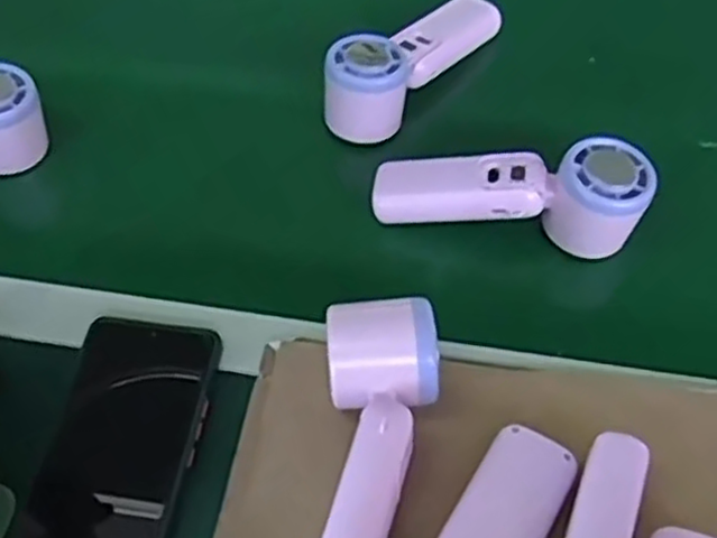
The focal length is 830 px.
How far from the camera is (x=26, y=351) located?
18.91 inches

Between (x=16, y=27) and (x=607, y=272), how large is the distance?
1.773ft

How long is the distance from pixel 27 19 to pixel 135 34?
9.5 centimetres

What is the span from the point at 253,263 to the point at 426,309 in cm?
29.2

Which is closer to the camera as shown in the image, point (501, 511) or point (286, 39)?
point (501, 511)

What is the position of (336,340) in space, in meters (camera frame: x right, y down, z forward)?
(-0.011, 0.036, 0.424)

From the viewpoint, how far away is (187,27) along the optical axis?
729 millimetres

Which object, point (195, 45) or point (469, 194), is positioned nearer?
point (469, 194)

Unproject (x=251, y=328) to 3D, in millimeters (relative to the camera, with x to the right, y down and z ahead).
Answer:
(-63, 36, 493)

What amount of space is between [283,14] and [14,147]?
268 millimetres

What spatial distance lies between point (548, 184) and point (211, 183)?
0.946 feet

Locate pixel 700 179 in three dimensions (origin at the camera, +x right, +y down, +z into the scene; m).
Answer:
(0.378, -0.098, 0.923)

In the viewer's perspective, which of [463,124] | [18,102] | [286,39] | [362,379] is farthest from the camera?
[286,39]

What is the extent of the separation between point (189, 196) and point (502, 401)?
35.0 cm

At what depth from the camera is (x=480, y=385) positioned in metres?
0.46

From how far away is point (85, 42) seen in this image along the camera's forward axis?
73.1 cm

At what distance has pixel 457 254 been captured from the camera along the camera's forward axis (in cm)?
54.5

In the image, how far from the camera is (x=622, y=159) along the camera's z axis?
19.91 inches

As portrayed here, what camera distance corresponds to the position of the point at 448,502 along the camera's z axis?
1.346 ft

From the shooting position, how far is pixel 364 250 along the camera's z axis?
55.9 cm

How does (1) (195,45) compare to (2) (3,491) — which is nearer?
(2) (3,491)

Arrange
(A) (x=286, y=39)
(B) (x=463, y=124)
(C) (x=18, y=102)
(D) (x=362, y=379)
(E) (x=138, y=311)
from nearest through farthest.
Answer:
(D) (x=362, y=379) < (E) (x=138, y=311) < (C) (x=18, y=102) < (B) (x=463, y=124) < (A) (x=286, y=39)

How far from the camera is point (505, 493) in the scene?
1.315 feet
